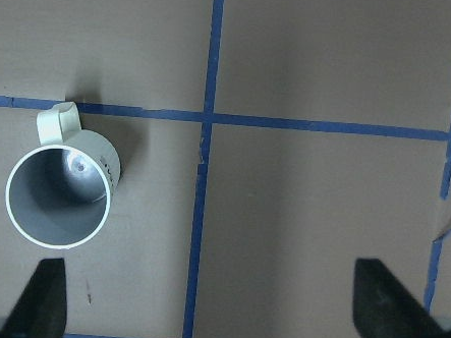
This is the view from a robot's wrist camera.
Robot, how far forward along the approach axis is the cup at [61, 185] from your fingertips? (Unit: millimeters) Approximately 296 mm
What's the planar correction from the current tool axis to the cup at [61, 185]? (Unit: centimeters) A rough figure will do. 12 cm left, then 6 cm down
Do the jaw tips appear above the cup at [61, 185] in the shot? No
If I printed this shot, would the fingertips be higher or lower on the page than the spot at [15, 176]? Lower
